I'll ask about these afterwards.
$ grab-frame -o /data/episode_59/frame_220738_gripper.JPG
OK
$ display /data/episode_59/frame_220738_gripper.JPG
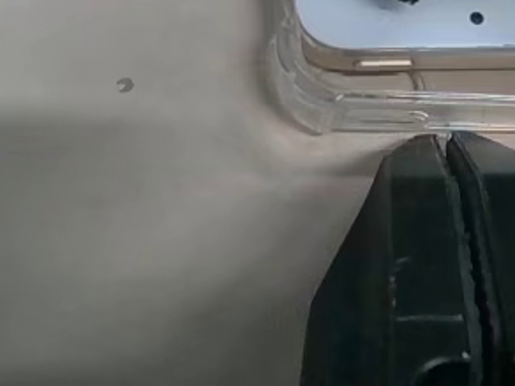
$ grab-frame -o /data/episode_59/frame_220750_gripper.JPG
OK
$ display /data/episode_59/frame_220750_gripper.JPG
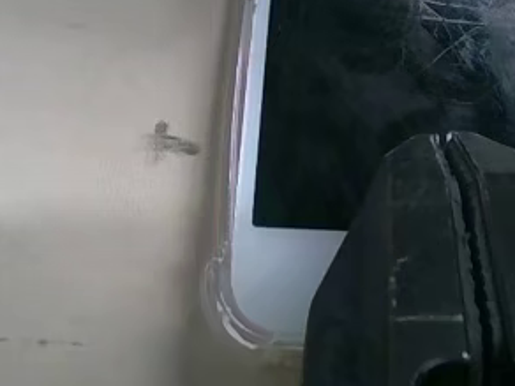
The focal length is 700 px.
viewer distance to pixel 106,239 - 103 millimeters
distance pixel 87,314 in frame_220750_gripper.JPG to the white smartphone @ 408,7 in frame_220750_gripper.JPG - 69 millimeters
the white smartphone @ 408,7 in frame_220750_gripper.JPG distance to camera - 114 millimeters
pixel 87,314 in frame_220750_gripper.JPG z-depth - 98 millimeters
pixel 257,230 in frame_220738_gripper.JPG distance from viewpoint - 95 millimeters
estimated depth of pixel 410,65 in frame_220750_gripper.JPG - 110 millimeters
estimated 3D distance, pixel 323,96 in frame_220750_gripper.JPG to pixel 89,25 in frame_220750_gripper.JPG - 41 millimeters
